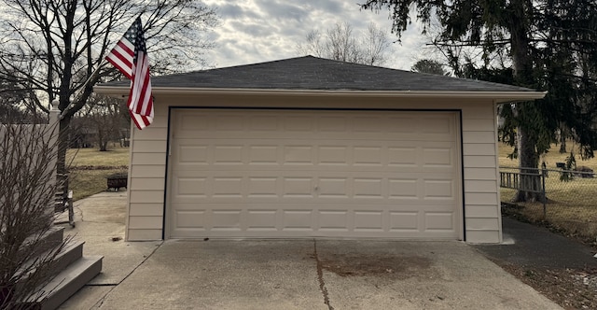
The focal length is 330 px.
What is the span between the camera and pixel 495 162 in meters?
5.31

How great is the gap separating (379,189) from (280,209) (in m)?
1.67

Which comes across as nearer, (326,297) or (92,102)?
(326,297)

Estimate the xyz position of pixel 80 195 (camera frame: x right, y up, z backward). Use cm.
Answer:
(-693, -129, -1052)

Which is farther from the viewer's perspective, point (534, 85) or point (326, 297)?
point (534, 85)

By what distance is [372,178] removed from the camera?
215 inches

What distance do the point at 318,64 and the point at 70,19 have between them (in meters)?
11.1

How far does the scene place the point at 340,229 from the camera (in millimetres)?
5469

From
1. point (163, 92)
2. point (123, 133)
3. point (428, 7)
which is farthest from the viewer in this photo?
point (123, 133)

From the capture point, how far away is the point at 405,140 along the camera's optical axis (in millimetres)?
5477

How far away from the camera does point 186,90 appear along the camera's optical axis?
5000mm

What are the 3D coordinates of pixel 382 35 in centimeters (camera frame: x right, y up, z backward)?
(667, 947, -2612)

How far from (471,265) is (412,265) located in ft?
2.52

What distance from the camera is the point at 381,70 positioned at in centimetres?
658

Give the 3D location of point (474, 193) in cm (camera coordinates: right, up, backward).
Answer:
(283, -62, -531)

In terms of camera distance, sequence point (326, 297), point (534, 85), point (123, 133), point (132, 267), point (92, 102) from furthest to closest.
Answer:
point (123, 133), point (92, 102), point (534, 85), point (132, 267), point (326, 297)

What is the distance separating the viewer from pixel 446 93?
16.5 ft

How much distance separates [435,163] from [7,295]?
5.40 meters

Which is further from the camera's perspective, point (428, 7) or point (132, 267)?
point (428, 7)

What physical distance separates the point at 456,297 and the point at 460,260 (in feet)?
3.92

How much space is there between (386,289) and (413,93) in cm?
291

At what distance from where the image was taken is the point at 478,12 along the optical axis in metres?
8.88

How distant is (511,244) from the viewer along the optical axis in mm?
5301
